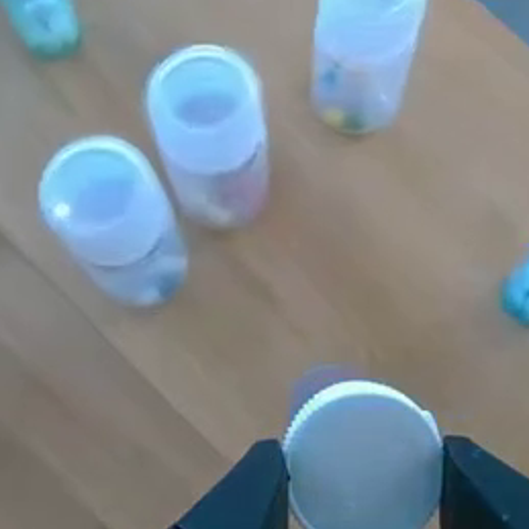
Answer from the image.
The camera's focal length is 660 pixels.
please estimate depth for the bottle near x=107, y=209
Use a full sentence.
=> The bottle near x=107, y=209 appears at a camera distance of 0.17 metres.
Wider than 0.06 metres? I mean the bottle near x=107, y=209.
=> no
